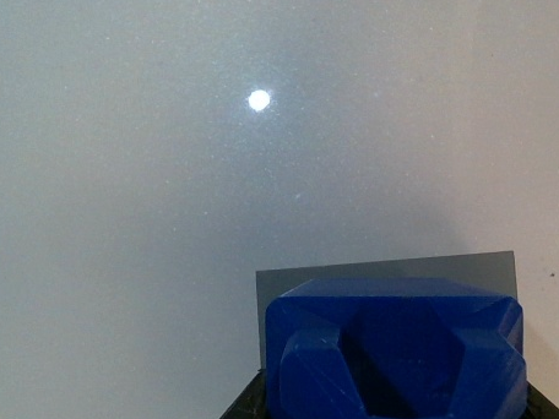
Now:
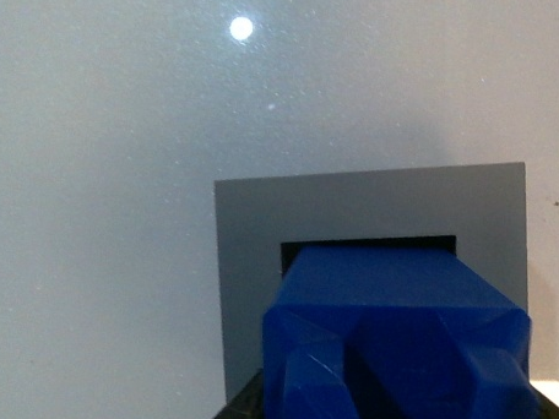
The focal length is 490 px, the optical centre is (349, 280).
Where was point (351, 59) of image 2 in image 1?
[366, 154]
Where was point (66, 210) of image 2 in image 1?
[120, 289]
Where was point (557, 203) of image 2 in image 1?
[552, 274]
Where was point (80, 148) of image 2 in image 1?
[133, 236]
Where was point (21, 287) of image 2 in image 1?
[77, 357]
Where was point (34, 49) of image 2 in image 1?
[98, 154]
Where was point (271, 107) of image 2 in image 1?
[297, 195]
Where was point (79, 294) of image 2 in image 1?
[128, 363]
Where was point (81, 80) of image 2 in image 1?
[136, 178]
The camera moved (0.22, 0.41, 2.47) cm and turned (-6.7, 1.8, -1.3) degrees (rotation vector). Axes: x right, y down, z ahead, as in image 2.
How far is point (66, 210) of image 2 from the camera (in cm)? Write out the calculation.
Same point in image 1: (120, 289)
Lens distortion: small
Without the rotation = (120, 289) rotated by (6.7, -1.8, 1.3) degrees = (100, 226)
Disparity in x = 100 - 66 = 34 px
Pixels from centre = 100 - 349 = -249 px
Depth = (focal length * move right - pixels from centre * move ahead) / disparity = (490 * 0.22 - (-249) * 2.47) / 34 = (107.8 - (-615.03)) / 34 = 722.83 / 34 = 21.3 cm
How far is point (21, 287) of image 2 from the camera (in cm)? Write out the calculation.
Same point in image 1: (77, 357)
Lens distortion: small
Without the rotation = (77, 357) rotated by (6.7, -1.8, 1.3) degrees = (59, 294)
Disparity in x = 59 - 21 = 38 px
Pixels from centre = 59 - 349 = -290 px
Depth = (focal length * move right - pixels from centre * move ahead) / disparity = (490 * 0.22 - (-290) * 2.47) / 38 = (107.8 - (-716.3)) / 38 = 824.1 / 38 = 21.7 cm
